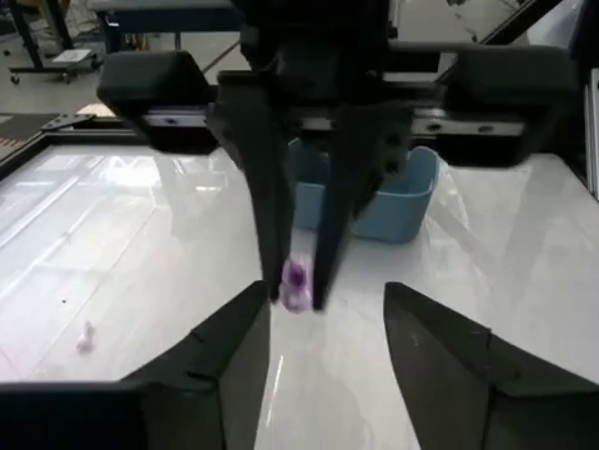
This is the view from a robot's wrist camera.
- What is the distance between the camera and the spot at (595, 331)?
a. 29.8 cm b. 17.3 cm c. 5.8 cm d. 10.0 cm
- a. 29.8 cm
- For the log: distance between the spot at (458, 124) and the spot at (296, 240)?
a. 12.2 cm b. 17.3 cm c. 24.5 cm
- c. 24.5 cm
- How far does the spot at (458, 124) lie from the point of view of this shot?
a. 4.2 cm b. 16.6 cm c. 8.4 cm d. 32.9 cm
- b. 16.6 cm
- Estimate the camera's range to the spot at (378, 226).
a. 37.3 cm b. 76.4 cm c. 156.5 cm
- a. 37.3 cm
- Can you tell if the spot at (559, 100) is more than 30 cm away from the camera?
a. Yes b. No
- b. No
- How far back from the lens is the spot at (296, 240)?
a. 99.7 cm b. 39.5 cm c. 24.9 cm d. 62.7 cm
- b. 39.5 cm
